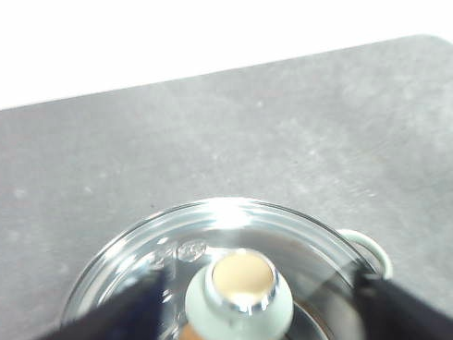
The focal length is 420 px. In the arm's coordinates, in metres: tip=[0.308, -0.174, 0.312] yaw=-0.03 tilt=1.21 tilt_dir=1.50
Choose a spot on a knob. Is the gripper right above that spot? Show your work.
Knob: at (239, 298)
Spot straight below the gripper: below the picture
Error right in the picture ≈ -0.002 m
Error up in the picture ≈ 0.064 m
Picture right, in the arm's axes = (cos(yaw), sin(yaw)) = (cos(-0.03), sin(-0.03)) = (1.000, -0.030)
Picture up, in the arm's axes = (-sin(yaw), cos(yaw)) = (0.030, 1.000)
Move = error right × picture right + error up × picture up = -0.002 × (1.000, -0.030) + 0.064 × (0.030, 1.000) = (0.000, 0.064) m
Goal = tip + move = (0.308, -0.174) + (0.000, 0.064) = (0.308, -0.110) m
Distance to move = √(0.000² + 0.064²) = 0.064 m
Lined up (within 0.02 m)? 0.064 ≥ 0.02, so no
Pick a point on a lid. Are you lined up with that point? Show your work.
Lid: at (236, 225)
Spot straight below the gripper: below the picture
Error right in the picture ≈ -0.005 m
Error up in the picture ≈ 0.177 m
Picture right, in the arm's axes = (cos(yaw), sin(yaw)) = (cos(-0.03), sin(-0.03)) = (1.000, -0.030)
Picture up, in the arm's axes = (-sin(yaw), cos(yaw)) = (0.030, 1.000)
Move = error right × picture right + error up × picture up = -0.005 × (1.000, -0.030) + 0.177 × (0.030, 1.000) = (0.000, 0.177) m
Goal = tip + move = (0.308, -0.174) + (0.000, 0.177) = (0.308, 0.003) m
Distance to move = √(0.000² + 0.177²) = 0.177 m
Lined up (within 0.02 m)? 0.177 ≥ 0.02, so no
